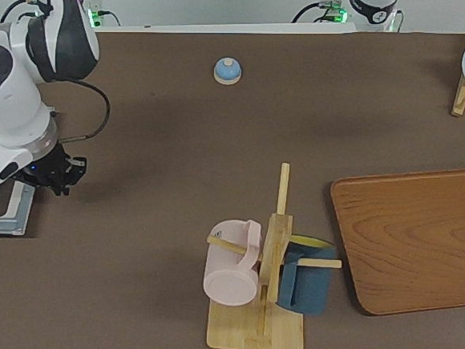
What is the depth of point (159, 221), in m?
0.946
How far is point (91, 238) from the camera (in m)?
0.923
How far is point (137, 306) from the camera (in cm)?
85.5
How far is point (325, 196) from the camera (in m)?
0.982
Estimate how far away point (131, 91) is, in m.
1.132
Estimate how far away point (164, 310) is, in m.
0.851
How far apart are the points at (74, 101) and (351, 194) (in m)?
0.631
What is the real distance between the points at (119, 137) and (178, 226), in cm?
24.5
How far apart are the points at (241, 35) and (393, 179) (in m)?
0.511
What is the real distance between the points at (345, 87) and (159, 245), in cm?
56.1
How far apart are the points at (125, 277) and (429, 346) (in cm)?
52.9
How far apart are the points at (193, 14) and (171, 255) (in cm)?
130.4
